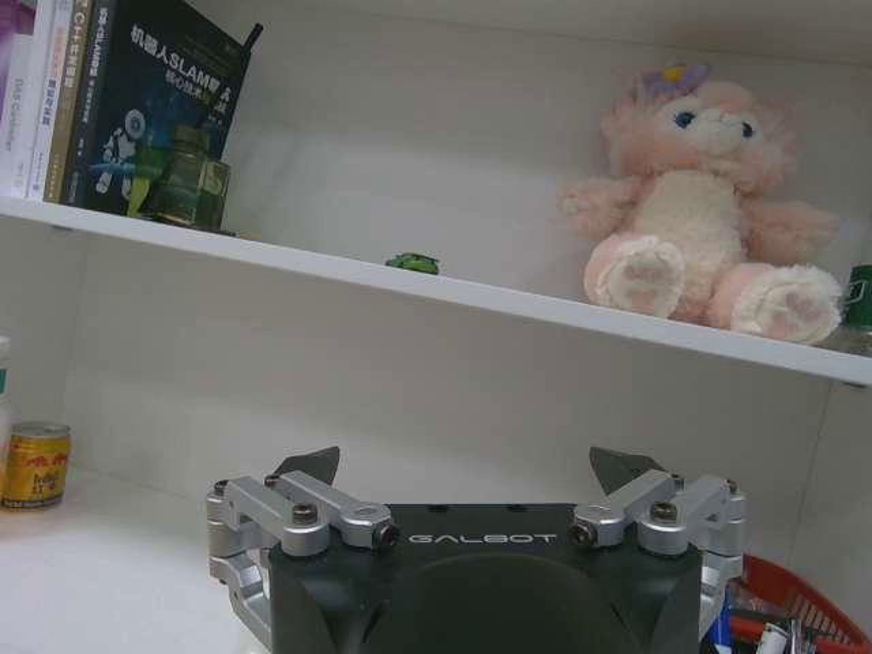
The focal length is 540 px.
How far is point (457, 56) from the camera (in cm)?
65.4
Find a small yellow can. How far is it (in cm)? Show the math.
Position in the image: (34, 465)
Endpoints: (30, 507), (42, 421)
Size in pixels = sqrt((42 - 30)**2 + (507 - 421)**2) = 87 px
True size ~ 9.8 cm
Distance from the camera = focal length * true size / size in pixels = 540 * 9.8 / 87 = 60.8 cm
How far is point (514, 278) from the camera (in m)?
0.649
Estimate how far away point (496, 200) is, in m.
0.650
